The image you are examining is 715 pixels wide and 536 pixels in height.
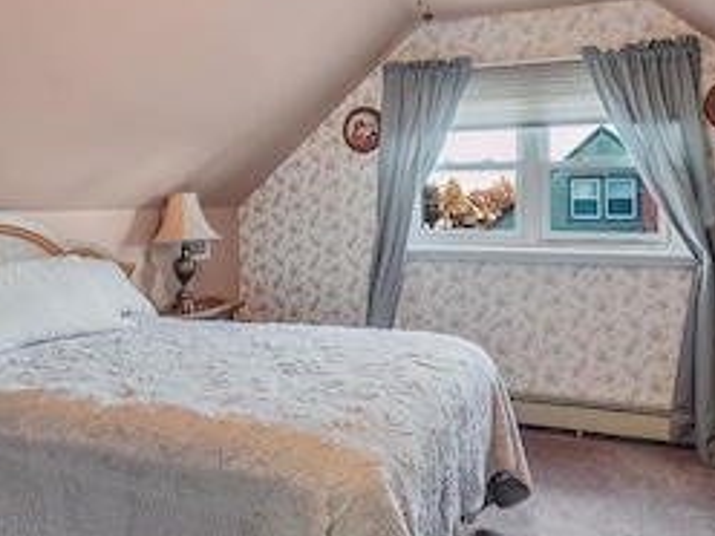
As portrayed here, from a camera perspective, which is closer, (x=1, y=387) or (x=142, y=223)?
(x=1, y=387)

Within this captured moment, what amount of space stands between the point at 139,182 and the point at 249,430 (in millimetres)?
2253

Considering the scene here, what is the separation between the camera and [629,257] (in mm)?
3612

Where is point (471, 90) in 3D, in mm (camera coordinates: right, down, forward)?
(648, -1017, 3817)

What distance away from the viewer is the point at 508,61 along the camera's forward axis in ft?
12.2

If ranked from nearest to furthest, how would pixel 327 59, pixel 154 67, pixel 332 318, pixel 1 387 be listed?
pixel 1 387 < pixel 154 67 < pixel 327 59 < pixel 332 318

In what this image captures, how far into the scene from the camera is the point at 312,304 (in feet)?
14.3

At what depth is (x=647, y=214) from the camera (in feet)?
12.2

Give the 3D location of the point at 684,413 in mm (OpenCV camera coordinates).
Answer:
(1623, 698, 3475)

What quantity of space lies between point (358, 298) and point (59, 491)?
2598mm

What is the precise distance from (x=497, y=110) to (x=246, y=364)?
88.3 inches

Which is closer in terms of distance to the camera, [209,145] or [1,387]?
[1,387]

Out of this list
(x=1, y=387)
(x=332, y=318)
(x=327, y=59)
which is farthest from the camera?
(x=332, y=318)

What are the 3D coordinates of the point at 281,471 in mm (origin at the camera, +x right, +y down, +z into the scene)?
(-161, 424, 1527)

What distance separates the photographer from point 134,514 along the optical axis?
1.67m

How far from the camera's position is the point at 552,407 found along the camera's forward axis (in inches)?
151

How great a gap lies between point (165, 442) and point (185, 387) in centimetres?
36

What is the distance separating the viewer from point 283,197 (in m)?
4.38

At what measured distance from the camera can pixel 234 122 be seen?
3.52 m

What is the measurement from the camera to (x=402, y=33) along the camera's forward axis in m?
3.87

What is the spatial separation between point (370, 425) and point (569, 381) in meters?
2.35

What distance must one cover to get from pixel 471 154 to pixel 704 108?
1265mm
